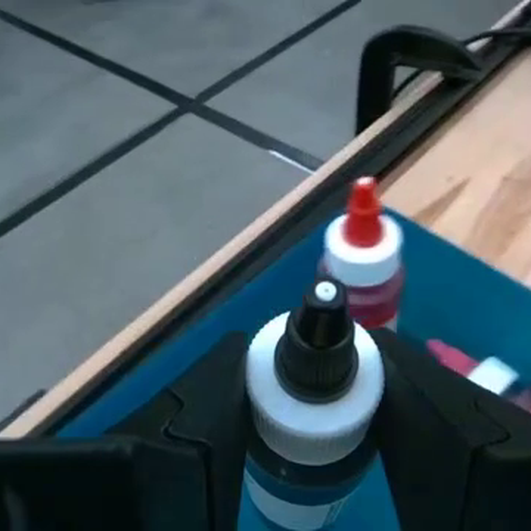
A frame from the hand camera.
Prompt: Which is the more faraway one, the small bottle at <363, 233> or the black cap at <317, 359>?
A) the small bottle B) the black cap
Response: A

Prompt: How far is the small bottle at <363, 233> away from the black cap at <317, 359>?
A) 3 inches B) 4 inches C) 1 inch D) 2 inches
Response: B

